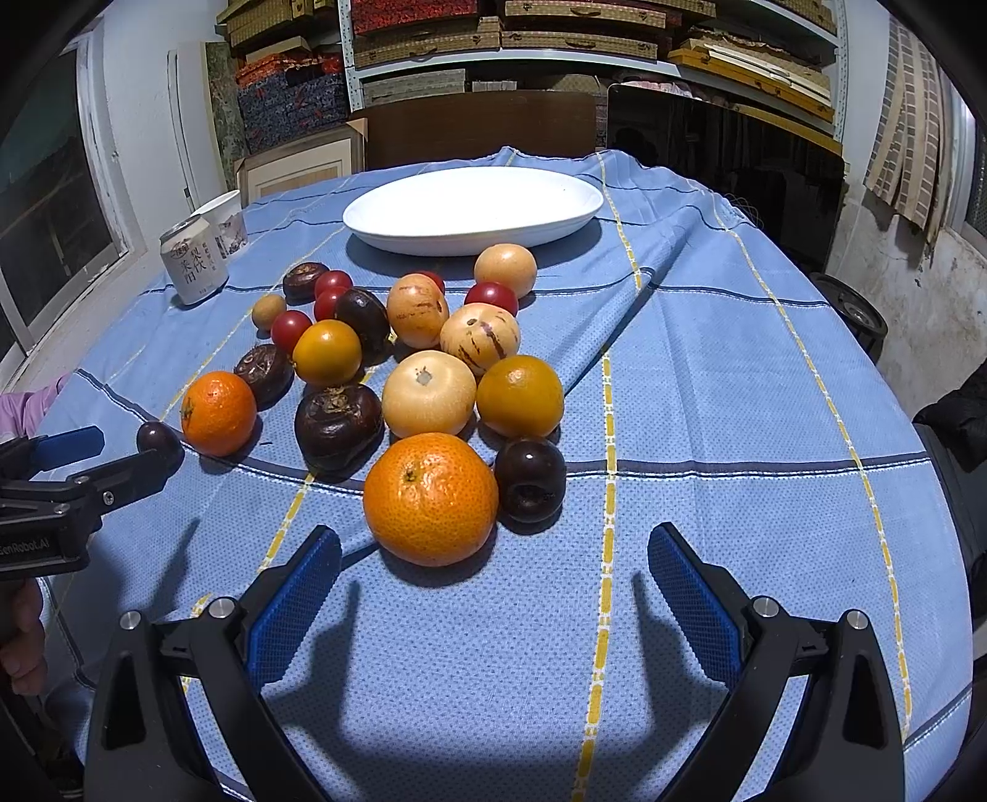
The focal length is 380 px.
> What depth would a depth sensor at the camera report for the can at pixel x=193, y=260?
The camera is 0.273 metres from the can at pixel x=193, y=260.
> please estimate depth for the large orange at pixel x=430, y=494
0.115 metres or so.
> Determine the physical width of the large orange at pixel x=430, y=494.
Around 0.045 metres, I'd say.
> Measure the can at pixel x=193, y=260 to the white plate at pixel x=464, y=210, straight line.
That's roughly 0.302 metres.
